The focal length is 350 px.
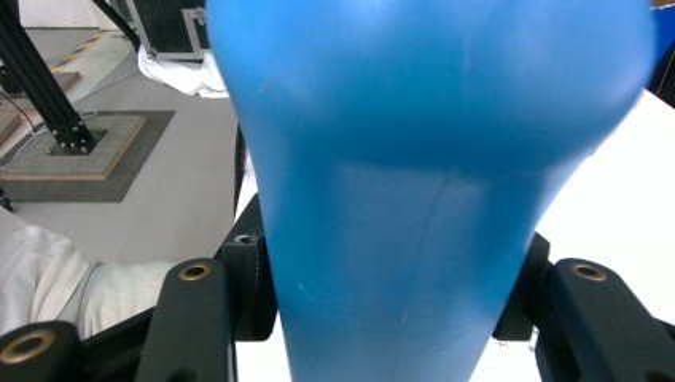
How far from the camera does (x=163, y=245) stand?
109.0cm

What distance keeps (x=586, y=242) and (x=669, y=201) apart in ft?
0.390

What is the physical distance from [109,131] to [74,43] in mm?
1242

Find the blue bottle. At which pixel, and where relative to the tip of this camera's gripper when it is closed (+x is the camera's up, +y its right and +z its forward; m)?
[414,159], offset (0.012, 0.001, -0.068)

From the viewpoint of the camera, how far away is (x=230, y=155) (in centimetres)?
141.2

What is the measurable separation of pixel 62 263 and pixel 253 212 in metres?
0.435

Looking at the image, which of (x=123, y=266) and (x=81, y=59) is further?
(x=81, y=59)

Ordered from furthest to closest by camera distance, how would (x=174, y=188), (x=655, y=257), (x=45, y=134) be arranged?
(x=45, y=134) > (x=174, y=188) > (x=655, y=257)

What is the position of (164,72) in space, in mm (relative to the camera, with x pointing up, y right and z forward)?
(632, -905, 1816)

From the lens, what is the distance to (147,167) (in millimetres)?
1351

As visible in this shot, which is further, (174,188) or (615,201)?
(174,188)

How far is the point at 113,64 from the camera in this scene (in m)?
2.005

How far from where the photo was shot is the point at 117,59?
2.052 meters

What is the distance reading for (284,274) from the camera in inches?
2.82

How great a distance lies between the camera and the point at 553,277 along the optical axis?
0.072 metres

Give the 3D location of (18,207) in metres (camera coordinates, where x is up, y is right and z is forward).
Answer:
(-0.056, -1.117, 1.206)

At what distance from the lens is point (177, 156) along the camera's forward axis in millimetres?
1400

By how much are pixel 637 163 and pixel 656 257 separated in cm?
13.8
